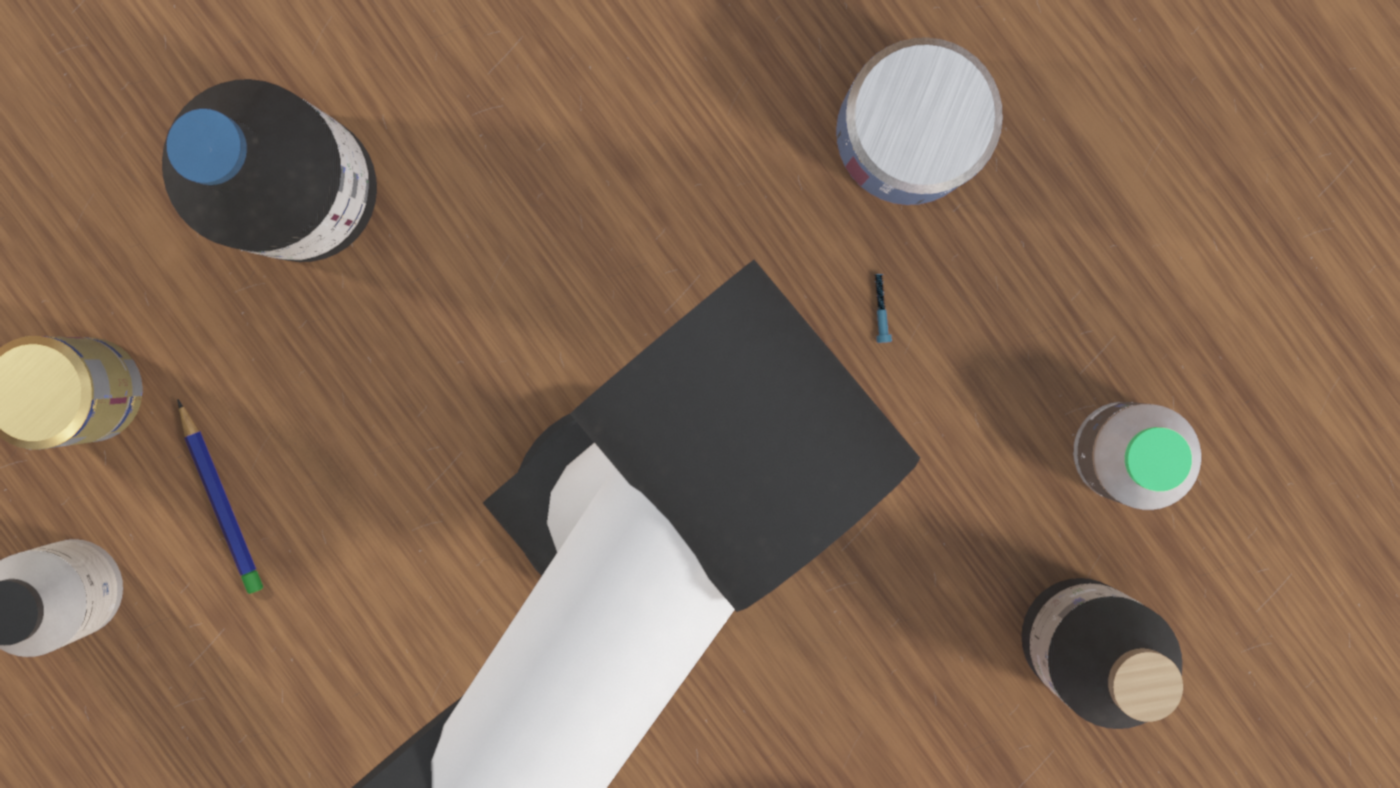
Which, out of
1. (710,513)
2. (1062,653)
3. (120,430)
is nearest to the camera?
(710,513)

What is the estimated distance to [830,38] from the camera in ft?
4.95

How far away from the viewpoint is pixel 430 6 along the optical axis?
1508 millimetres

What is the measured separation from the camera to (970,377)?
1511mm

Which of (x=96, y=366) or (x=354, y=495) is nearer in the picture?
(x=96, y=366)

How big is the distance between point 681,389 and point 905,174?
1.638 feet

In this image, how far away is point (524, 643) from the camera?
100.3 centimetres

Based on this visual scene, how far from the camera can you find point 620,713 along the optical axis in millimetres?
998

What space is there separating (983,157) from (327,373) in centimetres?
35.7

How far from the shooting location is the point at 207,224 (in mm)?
1309

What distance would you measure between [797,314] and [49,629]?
56.6 cm

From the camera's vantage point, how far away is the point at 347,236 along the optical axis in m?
1.47

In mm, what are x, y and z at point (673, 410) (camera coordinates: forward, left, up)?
(923, 8, -5)

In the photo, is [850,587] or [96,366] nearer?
[96,366]

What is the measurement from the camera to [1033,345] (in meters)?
1.51

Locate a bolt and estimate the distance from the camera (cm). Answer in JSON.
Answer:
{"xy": [881, 312], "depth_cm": 150.4}

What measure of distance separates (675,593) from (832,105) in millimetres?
591

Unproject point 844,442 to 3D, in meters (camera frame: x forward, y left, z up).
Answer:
(0.929, -0.045, -0.015)
